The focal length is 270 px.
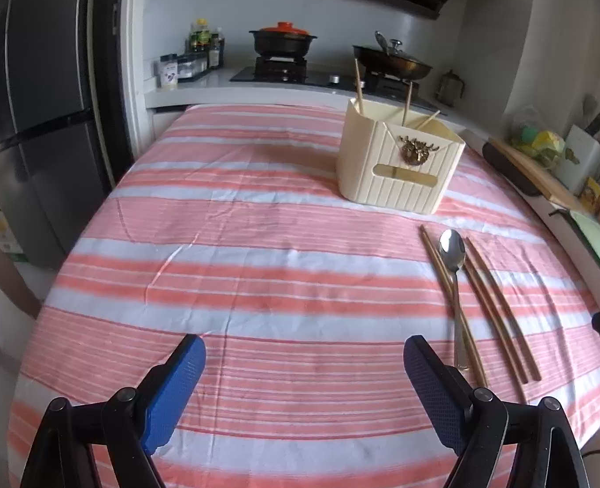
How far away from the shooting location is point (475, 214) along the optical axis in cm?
41.2

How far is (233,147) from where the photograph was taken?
0.47 m

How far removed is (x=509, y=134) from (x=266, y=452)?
123.3 centimetres

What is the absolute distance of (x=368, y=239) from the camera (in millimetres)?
321

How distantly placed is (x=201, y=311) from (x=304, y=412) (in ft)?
0.41

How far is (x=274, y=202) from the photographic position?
0.35 metres

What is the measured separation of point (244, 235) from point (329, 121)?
47.3 centimetres

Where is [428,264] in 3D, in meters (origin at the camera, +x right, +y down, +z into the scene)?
(0.157, 0.022, 0.305)

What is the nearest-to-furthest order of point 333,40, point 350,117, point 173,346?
point 173,346 → point 350,117 → point 333,40

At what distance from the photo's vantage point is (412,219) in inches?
14.45

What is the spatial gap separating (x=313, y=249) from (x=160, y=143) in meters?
0.40

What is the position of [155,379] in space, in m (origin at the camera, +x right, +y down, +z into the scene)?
(-0.049, 0.044, 0.074)

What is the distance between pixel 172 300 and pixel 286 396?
13.4cm

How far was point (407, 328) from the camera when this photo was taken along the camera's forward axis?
0.24 m

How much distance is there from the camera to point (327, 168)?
438 mm

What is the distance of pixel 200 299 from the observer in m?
0.23

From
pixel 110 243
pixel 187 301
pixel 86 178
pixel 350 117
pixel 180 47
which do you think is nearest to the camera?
pixel 187 301

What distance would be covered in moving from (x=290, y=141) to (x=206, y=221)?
275 mm

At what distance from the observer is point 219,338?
20.8 cm

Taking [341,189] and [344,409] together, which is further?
[341,189]

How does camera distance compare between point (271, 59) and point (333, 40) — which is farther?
point (333, 40)

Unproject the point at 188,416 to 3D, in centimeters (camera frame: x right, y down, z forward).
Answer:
(-8.2, 12.3, 15.5)
